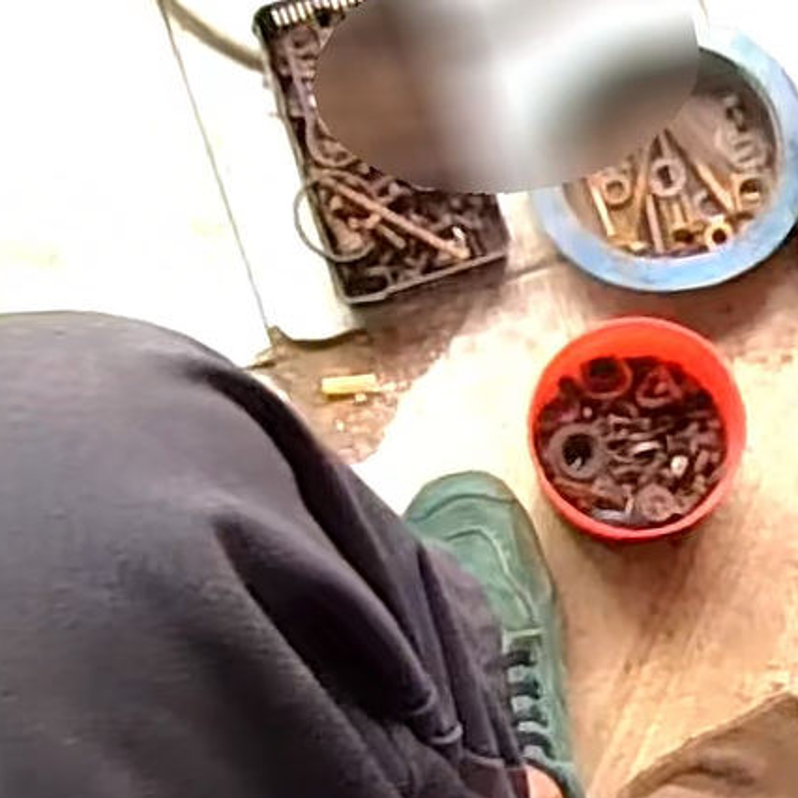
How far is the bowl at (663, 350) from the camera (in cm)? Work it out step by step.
Opposite edges: (635, 317), (635, 543)
True size ~ 11.9 cm
Size in the image = 543 - 317 = 226 px
Focal length ~ 1250 px
Depth = focal length * true size / size in the image = 1250 * 11.9 / 226 = 65.8 cm
